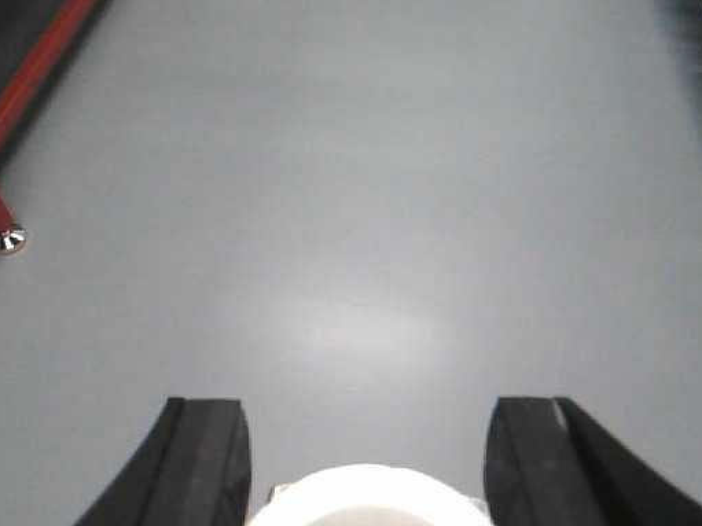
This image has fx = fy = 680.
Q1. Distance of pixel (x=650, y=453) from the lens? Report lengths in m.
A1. 1.18m

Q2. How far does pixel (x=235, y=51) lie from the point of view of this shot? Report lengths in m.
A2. 1.97m

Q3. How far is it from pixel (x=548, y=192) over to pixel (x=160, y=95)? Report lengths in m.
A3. 1.05m

